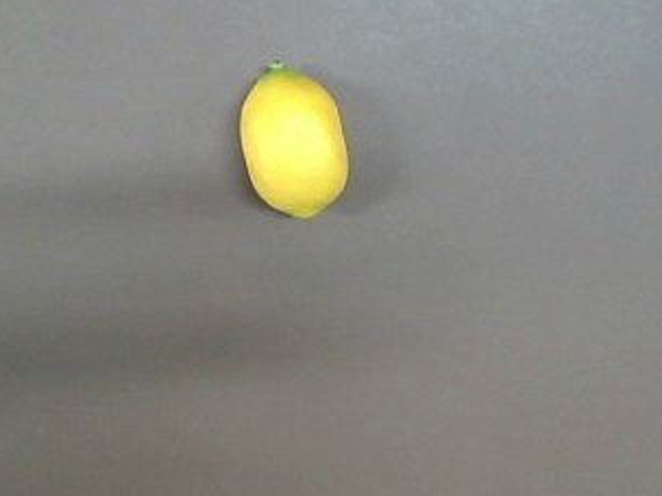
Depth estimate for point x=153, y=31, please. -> around 51.9 cm
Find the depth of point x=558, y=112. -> around 52.5 cm
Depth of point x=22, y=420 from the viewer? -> around 57.3 cm
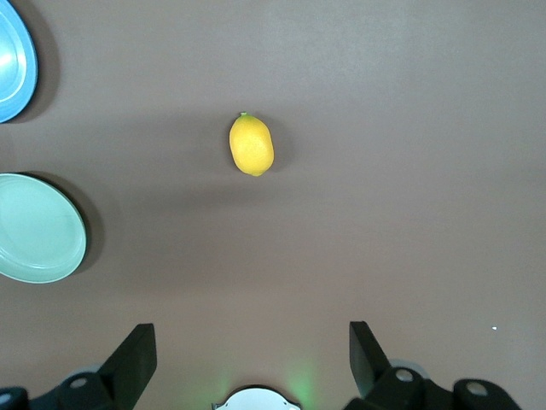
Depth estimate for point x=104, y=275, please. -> around 59.3 cm
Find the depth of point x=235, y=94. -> around 48.4 cm
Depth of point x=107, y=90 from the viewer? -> around 48.2 cm
